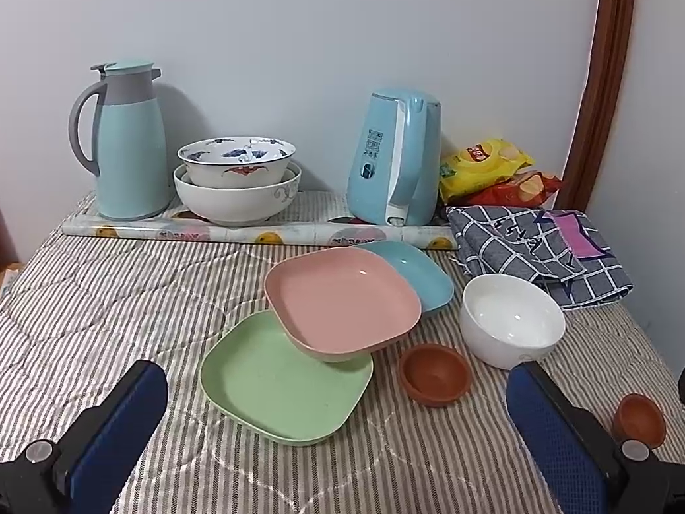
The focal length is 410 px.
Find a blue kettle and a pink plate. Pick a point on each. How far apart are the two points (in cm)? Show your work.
Blue kettle: at (401, 165), depth ≈ 52.2 cm
Pink plate: at (340, 301), depth ≈ 42.5 cm
Gap in the image plane ≈ 18.3 cm
Depth gap = 52.2 − 42.5 = 9.7 cm
Distance = √(gap in the image plane² + depth gap²) = √(18.3² + 9.7²) = 20.7 cm
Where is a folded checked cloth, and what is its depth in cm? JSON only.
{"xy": [535, 244], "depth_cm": 56.0}
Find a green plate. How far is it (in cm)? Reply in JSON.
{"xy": [278, 386], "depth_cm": 36.4}
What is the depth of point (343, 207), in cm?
69.3
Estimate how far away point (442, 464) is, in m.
0.31
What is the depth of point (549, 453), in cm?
8.0
